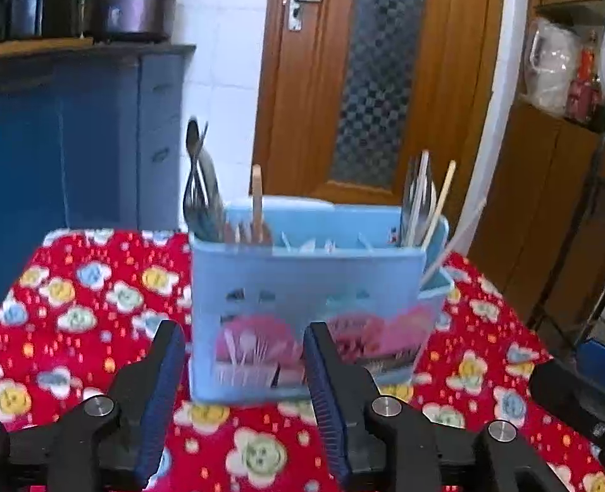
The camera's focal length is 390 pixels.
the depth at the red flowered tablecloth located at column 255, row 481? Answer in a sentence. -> It's roughly 21 cm from the lens.
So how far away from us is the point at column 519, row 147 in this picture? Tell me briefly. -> Looks like 113 cm.
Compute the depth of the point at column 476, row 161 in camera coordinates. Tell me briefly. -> 141 cm from the camera.
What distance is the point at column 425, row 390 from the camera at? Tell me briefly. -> Depth: 30 cm.
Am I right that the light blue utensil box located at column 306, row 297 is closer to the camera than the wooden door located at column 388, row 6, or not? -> Yep.
